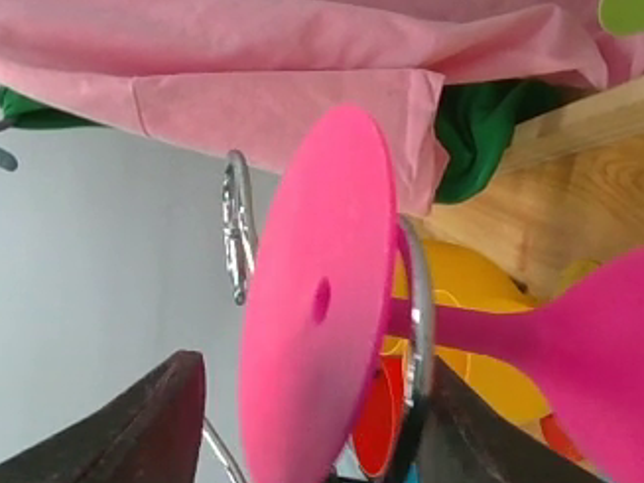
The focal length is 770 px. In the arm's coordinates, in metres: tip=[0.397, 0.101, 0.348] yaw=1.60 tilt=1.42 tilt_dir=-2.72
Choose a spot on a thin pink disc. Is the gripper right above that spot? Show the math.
Thin pink disc: at (316, 310)
Where the gripper would land: (325, 372)
Error right in the picture ≈ -0.009 m
Error up in the picture ≈ 0.014 m
Picture right, in the arm's axes = (cos(yaw), sin(yaw)) = (cos(1.60), sin(1.60)) = (-0.029, 1.000)
Picture up, in the arm's axes = (-sin(yaw), cos(yaw)) = (-1.000, -0.029)
Move = error right × picture right + error up × picture up = -0.009 × (-0.029, 1.000) + 0.014 × (-1.000, -0.029) = (-0.014, -0.009) m
Target = tip + move = (0.397, 0.101) + (-0.014, -0.009) = (0.383, 0.092) m
Distance to move = √((-0.014)² + (-0.009)²) = 0.017 m
Lined up (within 0.02 m)? 0.017 < 0.02, so yes
